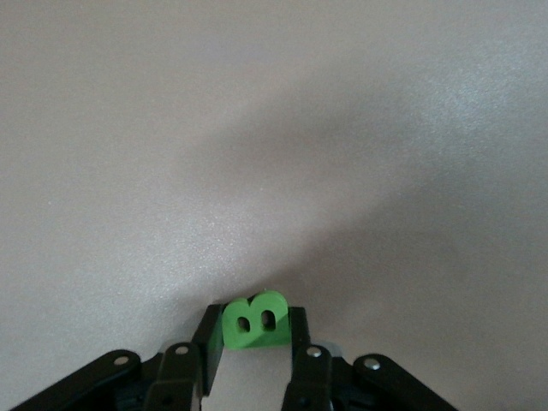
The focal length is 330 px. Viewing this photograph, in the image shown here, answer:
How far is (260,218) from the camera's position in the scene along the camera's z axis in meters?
0.159

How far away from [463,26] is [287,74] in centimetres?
8.6

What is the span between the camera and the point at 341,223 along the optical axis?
0.158 metres

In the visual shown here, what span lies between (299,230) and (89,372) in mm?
98

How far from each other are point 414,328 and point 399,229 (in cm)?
4.8

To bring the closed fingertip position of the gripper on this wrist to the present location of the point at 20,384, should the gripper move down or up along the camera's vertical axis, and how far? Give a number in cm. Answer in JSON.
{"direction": "down", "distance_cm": 2.4}

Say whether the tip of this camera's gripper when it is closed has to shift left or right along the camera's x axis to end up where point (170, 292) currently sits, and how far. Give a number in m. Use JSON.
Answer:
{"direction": "left", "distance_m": 0.041}

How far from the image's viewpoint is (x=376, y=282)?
158 mm

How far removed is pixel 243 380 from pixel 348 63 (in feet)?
0.527

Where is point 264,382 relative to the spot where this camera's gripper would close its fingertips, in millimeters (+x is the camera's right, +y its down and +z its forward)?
(4, 22, -4)

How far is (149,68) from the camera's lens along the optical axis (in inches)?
6.30

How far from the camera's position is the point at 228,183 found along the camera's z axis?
0.523ft

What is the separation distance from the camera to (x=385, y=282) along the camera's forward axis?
0.518 feet

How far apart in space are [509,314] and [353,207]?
0.090 m

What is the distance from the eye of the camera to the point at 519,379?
0.514ft

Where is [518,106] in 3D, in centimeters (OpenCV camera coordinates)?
(11.4, -4.8, 15.5)

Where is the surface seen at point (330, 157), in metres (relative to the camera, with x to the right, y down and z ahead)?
(0.025, -0.025, 0.158)

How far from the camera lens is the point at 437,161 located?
15.7cm

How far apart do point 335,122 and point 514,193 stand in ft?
0.299

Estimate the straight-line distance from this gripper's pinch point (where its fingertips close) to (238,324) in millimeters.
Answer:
18

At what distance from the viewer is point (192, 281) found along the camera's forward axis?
16.1 centimetres

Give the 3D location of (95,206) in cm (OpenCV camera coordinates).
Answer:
(-8.9, -0.1, 16.2)
